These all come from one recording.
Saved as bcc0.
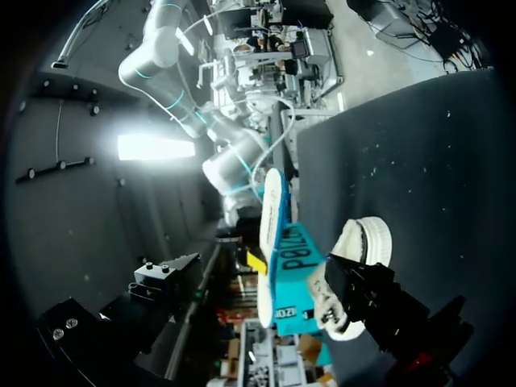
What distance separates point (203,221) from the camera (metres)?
5.19 m
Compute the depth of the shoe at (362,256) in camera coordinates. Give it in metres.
0.18 m
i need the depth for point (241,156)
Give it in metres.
0.41 m
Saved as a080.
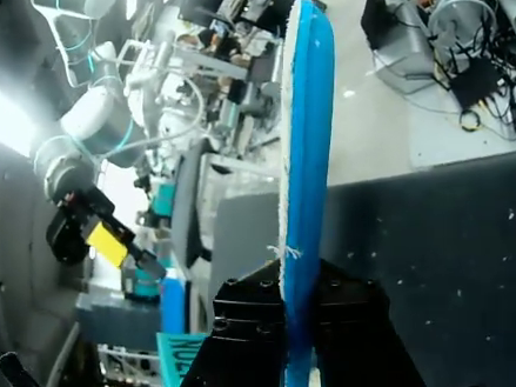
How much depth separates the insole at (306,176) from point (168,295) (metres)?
1.25 m
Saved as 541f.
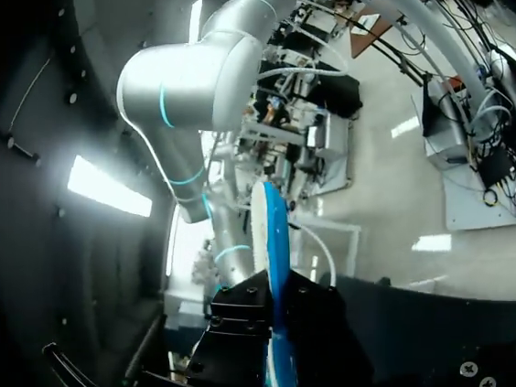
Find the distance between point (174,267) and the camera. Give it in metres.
4.55 m
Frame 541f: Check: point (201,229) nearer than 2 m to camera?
no
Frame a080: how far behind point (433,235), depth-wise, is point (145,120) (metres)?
1.11 m
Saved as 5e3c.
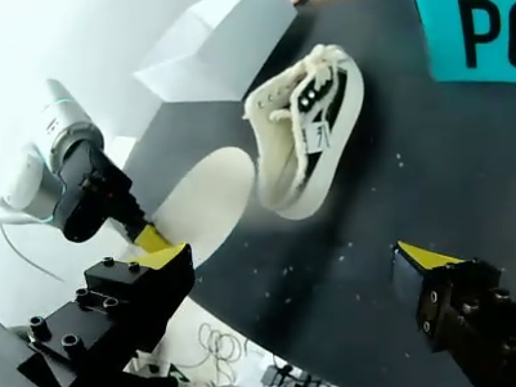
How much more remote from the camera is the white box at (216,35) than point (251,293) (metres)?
0.11 m
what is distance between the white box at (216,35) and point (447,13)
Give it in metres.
0.39 m
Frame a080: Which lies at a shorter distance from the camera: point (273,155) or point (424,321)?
point (424,321)
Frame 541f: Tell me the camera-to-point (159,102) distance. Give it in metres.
0.19 m
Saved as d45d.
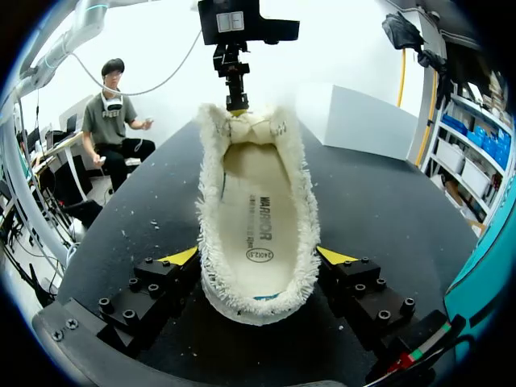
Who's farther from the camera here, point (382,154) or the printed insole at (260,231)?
point (382,154)
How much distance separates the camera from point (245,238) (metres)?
0.12 m
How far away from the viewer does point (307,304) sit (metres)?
0.10 m
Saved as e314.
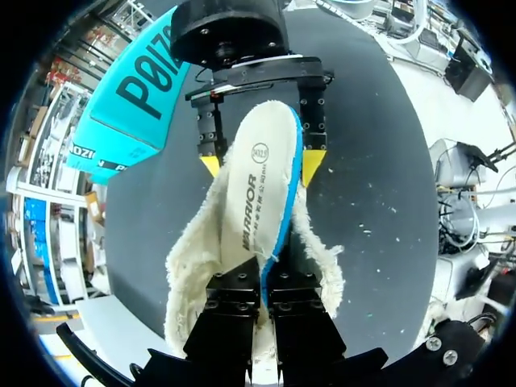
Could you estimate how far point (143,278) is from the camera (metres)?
0.22 m
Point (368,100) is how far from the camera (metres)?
0.16 m
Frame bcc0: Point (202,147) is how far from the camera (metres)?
5.07 m
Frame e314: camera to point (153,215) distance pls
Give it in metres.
0.22 m
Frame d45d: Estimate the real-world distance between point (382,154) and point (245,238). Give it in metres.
0.44 m
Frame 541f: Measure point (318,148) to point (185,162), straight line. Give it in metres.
1.61 m
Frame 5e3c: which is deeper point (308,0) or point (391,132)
point (308,0)
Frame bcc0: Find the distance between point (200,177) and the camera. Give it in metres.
5.00 m
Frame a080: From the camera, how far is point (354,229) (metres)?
0.23 m
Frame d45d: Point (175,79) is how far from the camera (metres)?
1.20 m
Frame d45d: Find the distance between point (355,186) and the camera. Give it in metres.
0.22 m
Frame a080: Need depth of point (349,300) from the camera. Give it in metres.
0.08 m
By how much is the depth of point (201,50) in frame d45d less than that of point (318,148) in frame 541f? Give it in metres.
0.68 m
